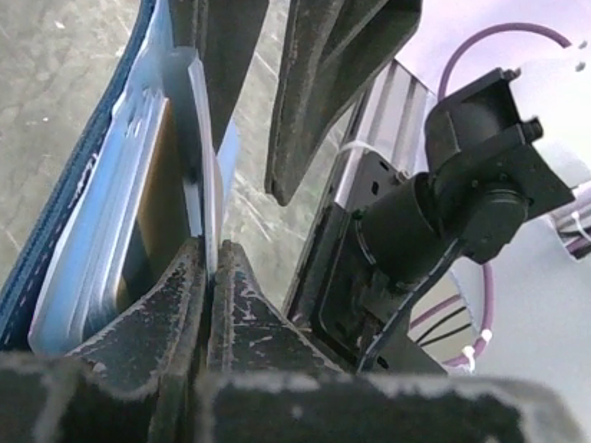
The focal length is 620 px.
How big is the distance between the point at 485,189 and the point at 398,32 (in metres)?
0.186

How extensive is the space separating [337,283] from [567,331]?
0.308 m

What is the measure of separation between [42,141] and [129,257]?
0.753 feet

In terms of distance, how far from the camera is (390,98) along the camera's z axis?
0.621 meters

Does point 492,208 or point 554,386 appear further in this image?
point 554,386

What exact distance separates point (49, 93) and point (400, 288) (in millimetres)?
260

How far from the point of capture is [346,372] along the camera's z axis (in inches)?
15.05

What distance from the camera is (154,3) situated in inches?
5.89

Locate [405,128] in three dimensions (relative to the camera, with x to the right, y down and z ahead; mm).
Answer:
(105, -91, 605)

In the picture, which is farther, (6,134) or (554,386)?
(554,386)

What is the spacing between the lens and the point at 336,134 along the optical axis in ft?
1.713

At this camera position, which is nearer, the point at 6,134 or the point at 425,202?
the point at 6,134

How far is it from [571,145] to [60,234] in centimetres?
29.6

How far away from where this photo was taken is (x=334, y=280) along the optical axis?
404 mm

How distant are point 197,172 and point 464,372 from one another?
0.358 metres

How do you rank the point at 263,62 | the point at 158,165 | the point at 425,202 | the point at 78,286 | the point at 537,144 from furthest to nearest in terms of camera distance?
the point at 263,62 > the point at 425,202 > the point at 537,144 > the point at 158,165 > the point at 78,286

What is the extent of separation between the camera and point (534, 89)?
0.349 metres

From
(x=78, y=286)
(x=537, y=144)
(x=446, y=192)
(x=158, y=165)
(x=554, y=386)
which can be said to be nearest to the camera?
(x=78, y=286)

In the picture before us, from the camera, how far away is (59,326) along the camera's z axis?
106 mm

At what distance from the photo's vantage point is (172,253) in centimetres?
14.2

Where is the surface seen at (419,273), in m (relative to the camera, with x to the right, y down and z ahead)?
(0.081, 0.033, 0.420)

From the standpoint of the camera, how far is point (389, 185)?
1.676 feet

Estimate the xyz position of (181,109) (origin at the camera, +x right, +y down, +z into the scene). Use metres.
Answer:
(-0.027, -0.027, 0.145)
